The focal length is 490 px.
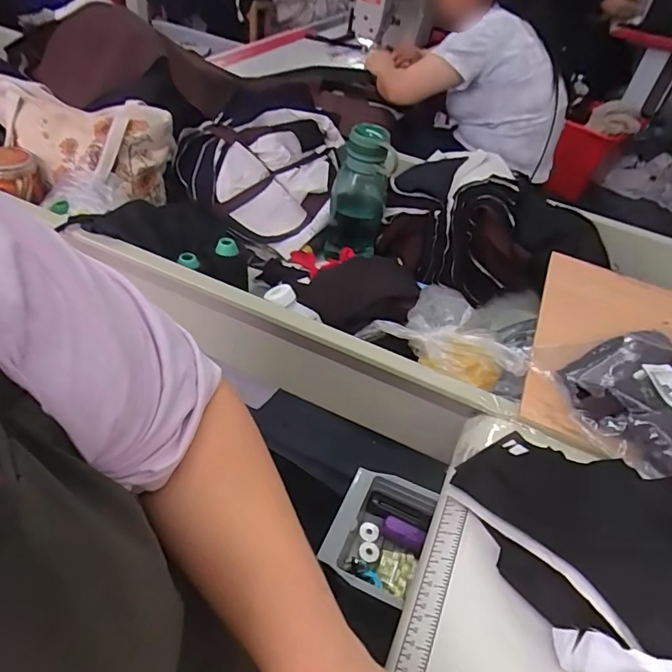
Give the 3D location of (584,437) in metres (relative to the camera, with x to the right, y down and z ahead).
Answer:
(0.261, 0.106, 0.513)

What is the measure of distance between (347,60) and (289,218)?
0.817 m

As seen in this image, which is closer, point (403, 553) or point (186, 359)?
point (186, 359)

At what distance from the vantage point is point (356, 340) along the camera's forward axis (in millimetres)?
596

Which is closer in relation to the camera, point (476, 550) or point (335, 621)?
point (335, 621)

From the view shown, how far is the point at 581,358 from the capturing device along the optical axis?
23.01 inches

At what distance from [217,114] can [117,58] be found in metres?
0.261

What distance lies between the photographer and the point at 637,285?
76.7cm

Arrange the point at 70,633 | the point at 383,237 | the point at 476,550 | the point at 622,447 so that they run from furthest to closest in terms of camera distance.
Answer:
the point at 383,237 → the point at 622,447 → the point at 476,550 → the point at 70,633

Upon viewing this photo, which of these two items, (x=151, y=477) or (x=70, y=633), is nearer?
(x=70, y=633)

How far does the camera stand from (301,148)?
0.879 metres

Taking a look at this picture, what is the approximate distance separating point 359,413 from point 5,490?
52.6 centimetres

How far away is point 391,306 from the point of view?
68.2 centimetres

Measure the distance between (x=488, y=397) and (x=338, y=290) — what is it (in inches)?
10.98

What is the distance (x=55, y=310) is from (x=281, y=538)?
0.203 metres

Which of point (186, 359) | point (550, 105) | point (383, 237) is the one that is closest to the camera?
point (186, 359)

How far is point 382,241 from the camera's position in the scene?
0.874m

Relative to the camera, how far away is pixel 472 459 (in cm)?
50.8

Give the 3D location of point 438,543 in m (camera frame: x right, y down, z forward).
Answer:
(0.095, 0.190, 0.449)

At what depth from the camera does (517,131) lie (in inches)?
49.20

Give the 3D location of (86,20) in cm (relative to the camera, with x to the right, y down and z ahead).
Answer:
(-47.9, -60.7, 93.9)

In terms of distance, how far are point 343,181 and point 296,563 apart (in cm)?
64.8

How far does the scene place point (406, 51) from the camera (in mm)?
1432
